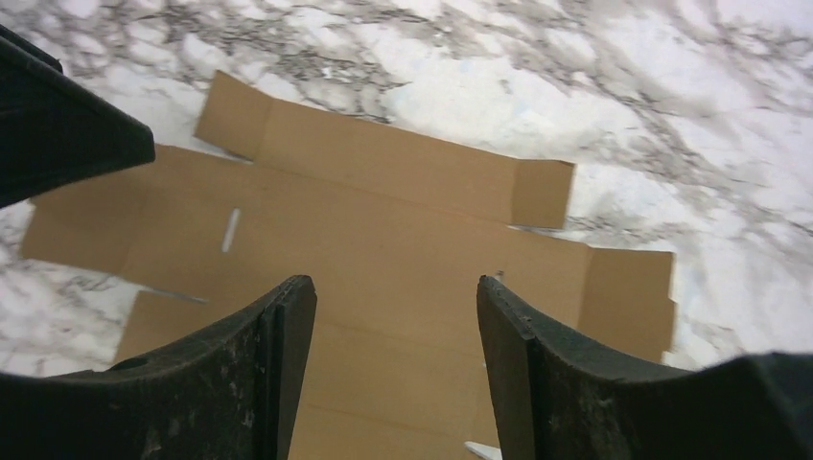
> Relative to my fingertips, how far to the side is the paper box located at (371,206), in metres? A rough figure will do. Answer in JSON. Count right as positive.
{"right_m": -0.02}
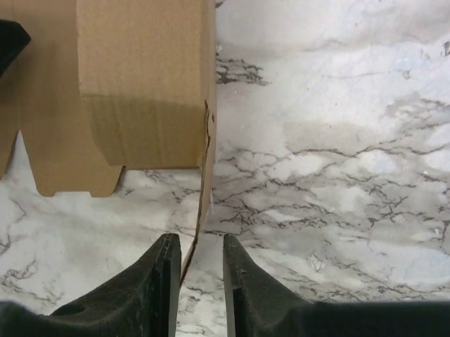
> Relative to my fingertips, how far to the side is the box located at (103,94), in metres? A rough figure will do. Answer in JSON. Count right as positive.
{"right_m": -0.03}
